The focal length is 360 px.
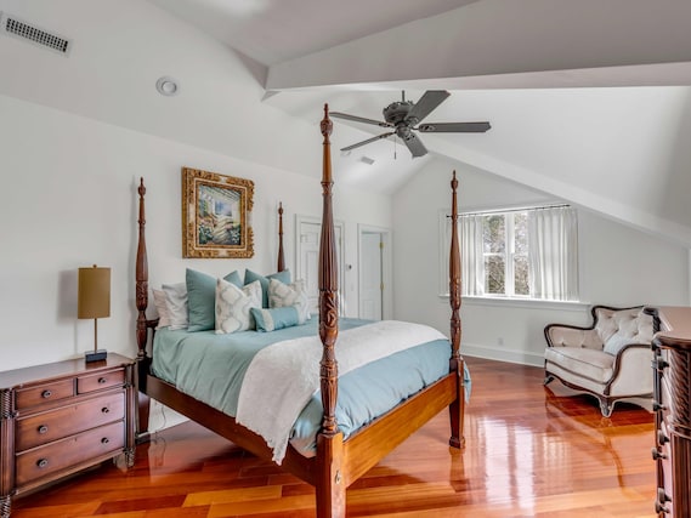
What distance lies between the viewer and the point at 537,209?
4.64 metres

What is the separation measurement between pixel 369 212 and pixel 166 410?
3.81m

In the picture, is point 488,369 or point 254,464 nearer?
point 254,464

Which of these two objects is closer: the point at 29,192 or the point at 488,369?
the point at 29,192

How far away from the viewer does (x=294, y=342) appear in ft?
7.37

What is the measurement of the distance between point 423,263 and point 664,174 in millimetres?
3358

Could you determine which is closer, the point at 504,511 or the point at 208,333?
the point at 504,511

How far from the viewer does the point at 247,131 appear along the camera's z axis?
350cm

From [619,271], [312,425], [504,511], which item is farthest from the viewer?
[619,271]

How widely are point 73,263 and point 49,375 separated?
0.83 metres

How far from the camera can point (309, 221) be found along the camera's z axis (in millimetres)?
4577

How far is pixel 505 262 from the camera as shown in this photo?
5.00 meters

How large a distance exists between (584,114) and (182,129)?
3245mm

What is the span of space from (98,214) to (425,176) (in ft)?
14.6

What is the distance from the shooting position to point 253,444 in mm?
2013

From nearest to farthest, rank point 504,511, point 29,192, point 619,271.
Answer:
point 504,511 → point 29,192 → point 619,271

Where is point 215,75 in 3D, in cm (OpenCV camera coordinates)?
(-101, -144, 280)

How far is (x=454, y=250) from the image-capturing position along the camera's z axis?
2862 mm

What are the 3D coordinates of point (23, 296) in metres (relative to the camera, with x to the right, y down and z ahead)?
(-2.14, 0.25, 2.40)

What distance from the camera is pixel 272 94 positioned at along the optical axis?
3.14m

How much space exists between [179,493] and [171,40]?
2.93 metres

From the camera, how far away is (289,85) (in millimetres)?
2668

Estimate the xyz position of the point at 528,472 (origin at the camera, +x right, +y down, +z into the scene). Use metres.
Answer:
(1.22, 1.42, 2.35)
